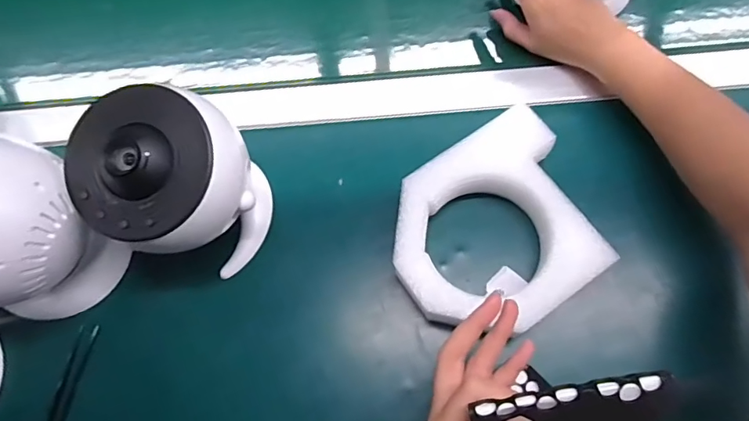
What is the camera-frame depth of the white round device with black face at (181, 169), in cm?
35.8
